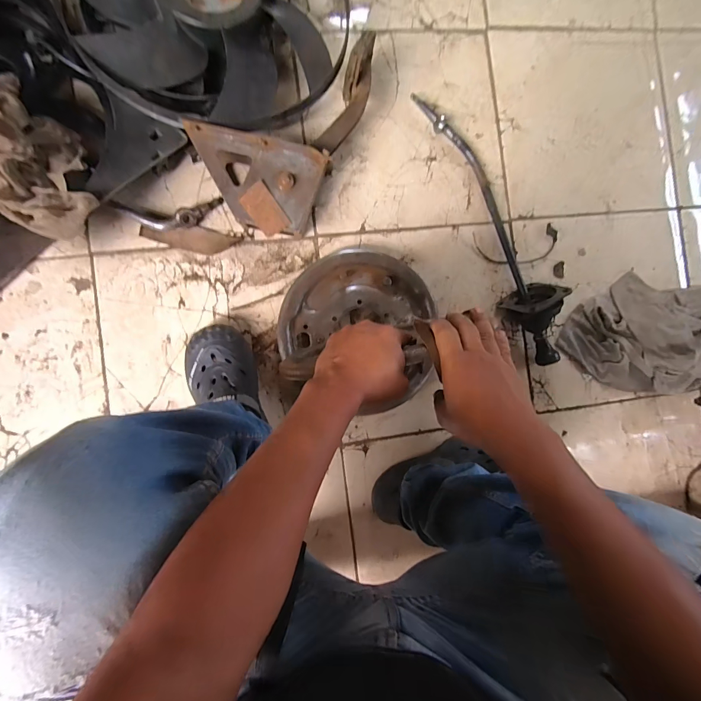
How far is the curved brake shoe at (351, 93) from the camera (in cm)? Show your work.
Edge pixels: (375, 33), (324, 151)
True span parallel to the image plane ≈ 22.7 cm
Span in pixels = √((375 − 324)² + (151 − 33)²) = 129 px
Focal length ≈ 350 px
Depth = focal length × true span ÷ span in pixels = 350 × 22.7 ÷ 129 = 61.6 cm
